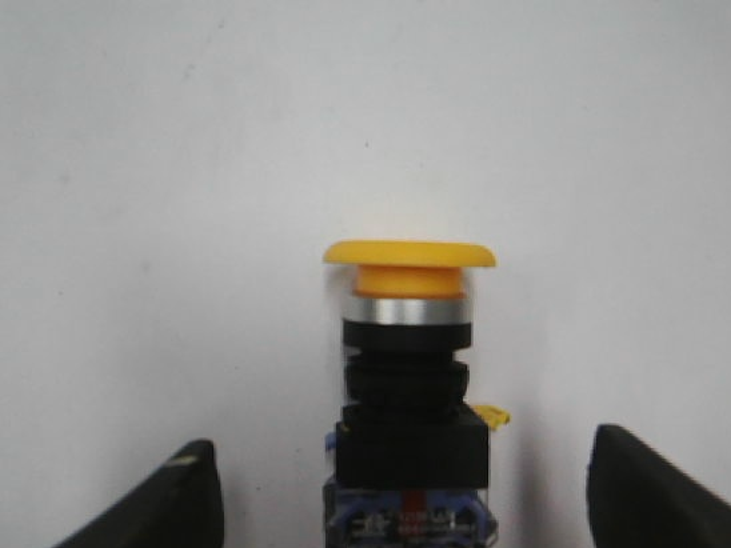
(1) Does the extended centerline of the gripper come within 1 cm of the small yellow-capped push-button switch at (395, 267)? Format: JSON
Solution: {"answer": false}
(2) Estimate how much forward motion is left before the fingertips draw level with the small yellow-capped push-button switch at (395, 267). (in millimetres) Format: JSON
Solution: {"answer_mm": 25}
